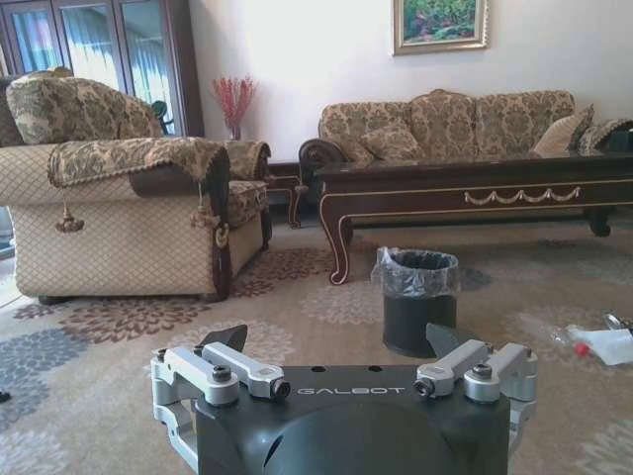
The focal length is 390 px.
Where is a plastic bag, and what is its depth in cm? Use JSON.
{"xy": [407, 272], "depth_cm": 106.8}
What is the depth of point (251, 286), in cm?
181.1
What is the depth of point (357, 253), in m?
2.236
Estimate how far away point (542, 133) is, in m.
3.093
